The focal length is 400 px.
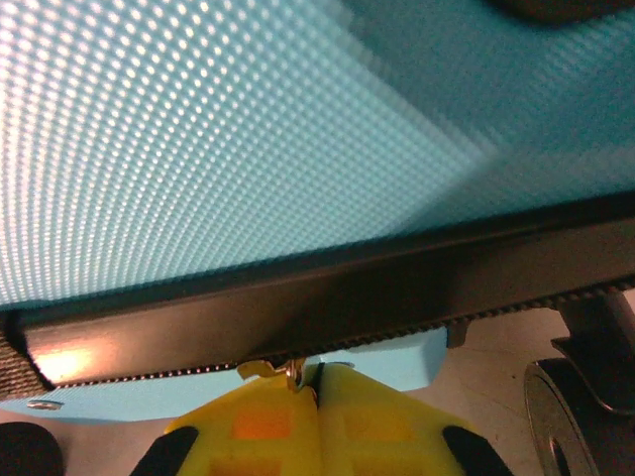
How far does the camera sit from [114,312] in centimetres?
6.5

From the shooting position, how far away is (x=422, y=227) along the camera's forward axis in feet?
0.203

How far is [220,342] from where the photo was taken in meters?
0.073

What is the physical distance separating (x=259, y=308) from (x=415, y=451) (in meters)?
0.033

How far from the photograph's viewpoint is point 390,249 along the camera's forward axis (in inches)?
2.45

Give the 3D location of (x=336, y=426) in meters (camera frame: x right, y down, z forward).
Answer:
(0.003, 0.031, 0.065)

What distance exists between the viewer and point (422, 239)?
2.44 inches

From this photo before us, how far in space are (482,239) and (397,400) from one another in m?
0.034

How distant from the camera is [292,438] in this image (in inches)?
2.43

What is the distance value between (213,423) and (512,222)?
0.191 ft

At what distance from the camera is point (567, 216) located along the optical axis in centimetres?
6.1

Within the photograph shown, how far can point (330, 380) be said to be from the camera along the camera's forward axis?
0.267 feet

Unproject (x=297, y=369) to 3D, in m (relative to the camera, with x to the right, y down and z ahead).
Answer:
(-0.004, 0.027, 0.080)

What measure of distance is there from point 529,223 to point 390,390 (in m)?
0.040

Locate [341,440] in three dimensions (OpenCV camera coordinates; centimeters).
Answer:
(0.4, 3.1, 6.1)

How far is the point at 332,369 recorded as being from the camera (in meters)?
0.087

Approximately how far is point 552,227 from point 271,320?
0.048m

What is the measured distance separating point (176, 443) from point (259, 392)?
0.019 meters
